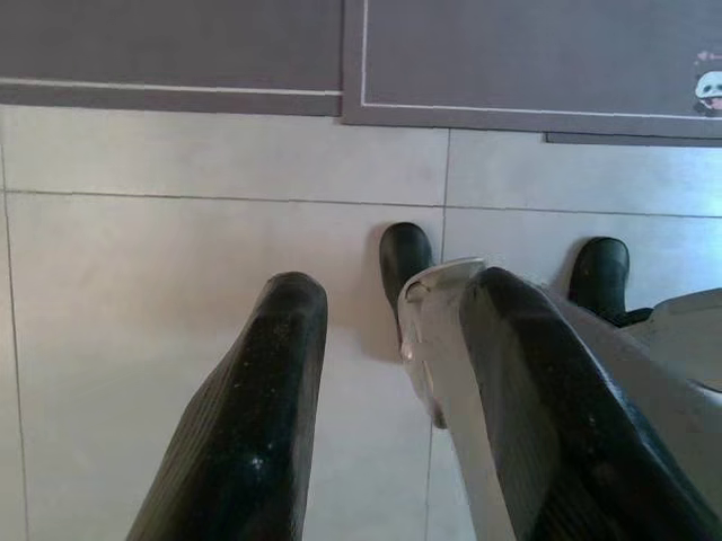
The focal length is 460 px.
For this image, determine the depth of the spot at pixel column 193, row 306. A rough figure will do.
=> ~61 cm
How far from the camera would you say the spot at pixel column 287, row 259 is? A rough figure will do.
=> ~60 cm
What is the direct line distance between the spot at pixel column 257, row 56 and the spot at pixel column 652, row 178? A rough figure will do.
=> ~53 cm
